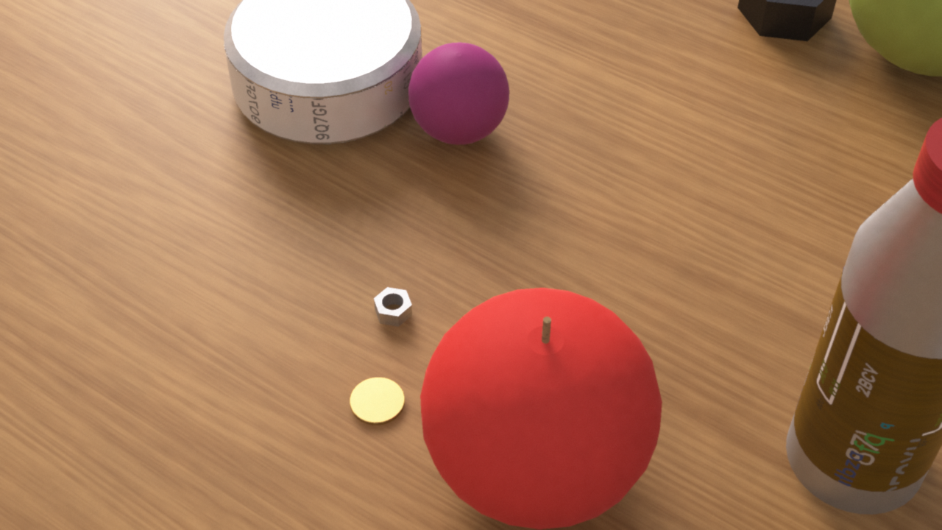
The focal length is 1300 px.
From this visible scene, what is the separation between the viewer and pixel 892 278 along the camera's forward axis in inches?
14.36

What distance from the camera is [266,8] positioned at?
1.848 ft

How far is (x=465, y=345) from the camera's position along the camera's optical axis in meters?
0.406

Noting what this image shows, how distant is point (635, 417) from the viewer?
39.8 cm

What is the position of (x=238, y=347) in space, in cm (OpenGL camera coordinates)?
(-8.7, -3.1, -48.7)

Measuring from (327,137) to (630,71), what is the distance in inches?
5.64

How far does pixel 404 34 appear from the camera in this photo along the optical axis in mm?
552

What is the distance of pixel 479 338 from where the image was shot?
404mm

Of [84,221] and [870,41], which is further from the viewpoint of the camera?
[870,41]

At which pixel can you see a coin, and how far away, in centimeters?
(377, 401), 46.9 centimeters

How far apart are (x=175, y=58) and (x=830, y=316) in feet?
1.090

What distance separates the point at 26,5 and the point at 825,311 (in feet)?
1.298

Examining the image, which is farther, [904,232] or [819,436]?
[819,436]

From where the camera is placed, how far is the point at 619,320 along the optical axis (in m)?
0.419

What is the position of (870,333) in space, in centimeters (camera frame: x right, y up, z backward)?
(11.7, -2.0, -38.0)

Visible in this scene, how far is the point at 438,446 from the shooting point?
0.407 meters

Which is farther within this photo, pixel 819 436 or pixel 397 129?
pixel 397 129

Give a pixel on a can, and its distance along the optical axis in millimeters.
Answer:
(322,65), 539 millimeters

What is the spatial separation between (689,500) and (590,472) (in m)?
0.068
